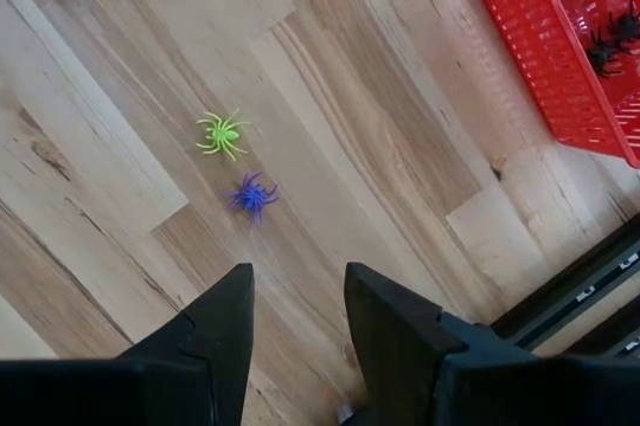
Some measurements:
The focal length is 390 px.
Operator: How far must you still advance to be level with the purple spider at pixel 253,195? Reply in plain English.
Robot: The approach-axis offset between the TCP and the purple spider at pixel 253,195 is 14.2 cm.
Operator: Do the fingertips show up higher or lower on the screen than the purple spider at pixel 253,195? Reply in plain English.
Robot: The fingertips are lower in the photo.
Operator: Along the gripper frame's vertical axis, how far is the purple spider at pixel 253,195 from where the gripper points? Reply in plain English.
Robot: The TCP, moving up or down in the gripper's frame to center on the purple spider at pixel 253,195, needs to go 2.1 cm down.
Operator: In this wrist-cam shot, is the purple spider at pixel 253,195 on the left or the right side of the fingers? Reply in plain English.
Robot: To center on the purple spider at pixel 253,195, the arm must translate left.
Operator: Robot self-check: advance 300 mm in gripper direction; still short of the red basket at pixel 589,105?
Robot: no
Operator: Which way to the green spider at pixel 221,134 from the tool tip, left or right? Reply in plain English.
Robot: To reach the green spider at pixel 221,134, the hand has to go left.
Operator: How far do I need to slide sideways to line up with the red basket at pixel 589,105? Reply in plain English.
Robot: Compared with the fingertips, the red basket at pixel 589,105 sits off to the side by 17.2 cm right.
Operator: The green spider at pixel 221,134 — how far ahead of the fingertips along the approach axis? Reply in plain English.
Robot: The forward distance from the fingertips along the approach axis to the green spider at pixel 221,134 is 15.1 cm.
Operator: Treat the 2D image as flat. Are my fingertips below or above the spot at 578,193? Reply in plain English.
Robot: In the 2D image, the fingertips are below the spot at 578,193.
